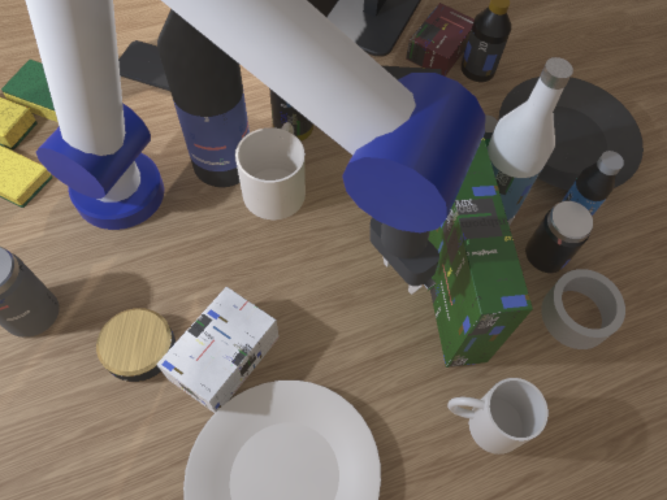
Okay, the can at (134, 344) versus the box at (477, 272): which one's closer to the camera?
The closer one is the box.
Work out how far the spot at pixel (295, 21) is from the camera's viewpoint.
42.4 cm or so.
Compute the depth of the spot at pixel (39, 325) in camera coordinates.
Around 75.4 cm.
Find the distance between the spot at pixel (260, 88) and the camera.
Roughly 97.5 cm.
Of the spot at pixel (131, 48) and the spot at pixel (295, 194), which one is farther from the camera?
It would be the spot at pixel (131, 48).
How far away from the viewer does the spot at pixel (68, 183) sit?
The spot at pixel (68, 183) sits about 78.3 cm away.
